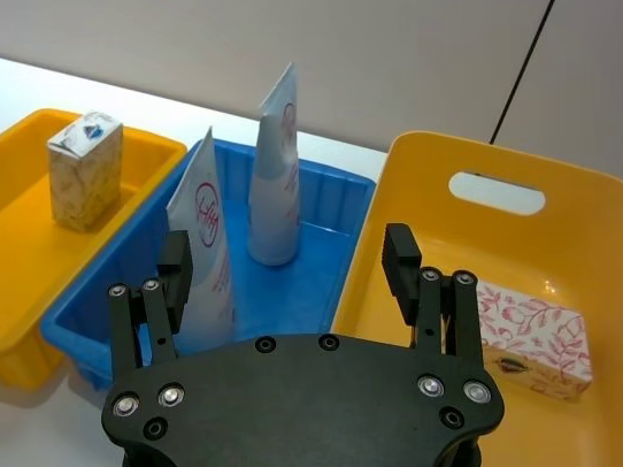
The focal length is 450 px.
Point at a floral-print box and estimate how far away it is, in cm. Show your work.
Pixel: (535, 337)
Edge pixels: (519, 385), (545, 300)
Span in the image = √((545 − 519)² + (385 − 300)²) = 89 px
True span ≈ 6.9 cm
Depth = focal length × true span ÷ span in the image = 450 × 6.9 ÷ 89 = 34.9 cm
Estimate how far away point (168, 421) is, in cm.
10.3
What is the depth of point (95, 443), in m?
0.293
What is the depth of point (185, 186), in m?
0.218
